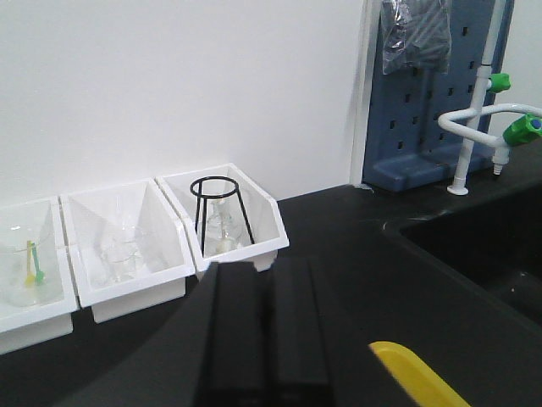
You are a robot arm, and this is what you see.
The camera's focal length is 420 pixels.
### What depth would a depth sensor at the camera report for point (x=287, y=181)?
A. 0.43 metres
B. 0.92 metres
B

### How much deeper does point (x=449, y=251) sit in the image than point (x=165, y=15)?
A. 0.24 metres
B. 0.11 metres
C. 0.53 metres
A

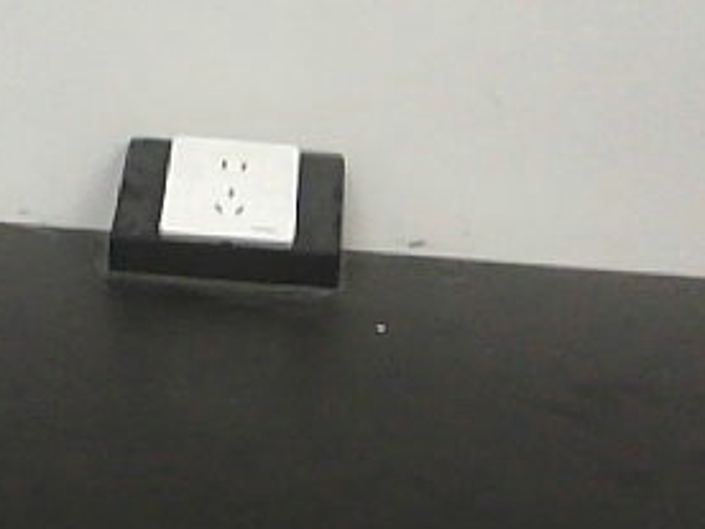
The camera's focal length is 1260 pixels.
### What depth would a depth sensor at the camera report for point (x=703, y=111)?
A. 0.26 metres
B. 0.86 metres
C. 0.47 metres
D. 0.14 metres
B

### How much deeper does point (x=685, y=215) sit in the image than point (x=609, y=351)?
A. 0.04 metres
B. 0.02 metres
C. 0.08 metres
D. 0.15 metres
D

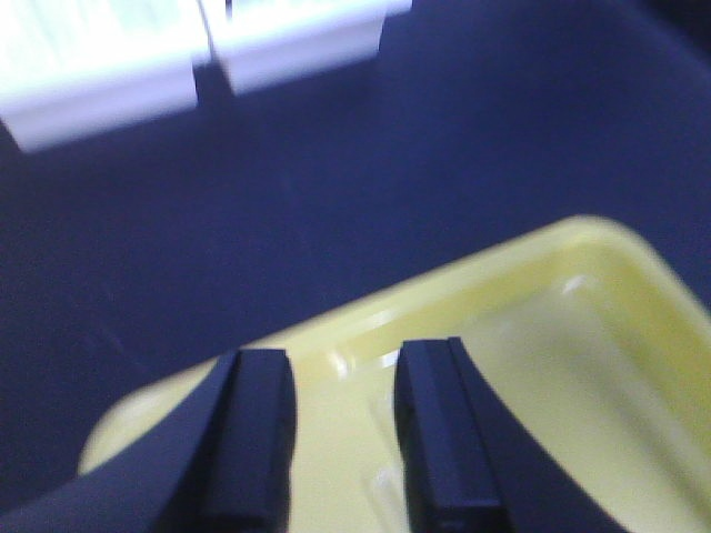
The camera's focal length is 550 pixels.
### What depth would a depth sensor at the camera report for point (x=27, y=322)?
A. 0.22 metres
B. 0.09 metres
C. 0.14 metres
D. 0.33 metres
D

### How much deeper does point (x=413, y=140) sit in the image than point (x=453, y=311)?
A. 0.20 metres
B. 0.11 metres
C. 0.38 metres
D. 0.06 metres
B

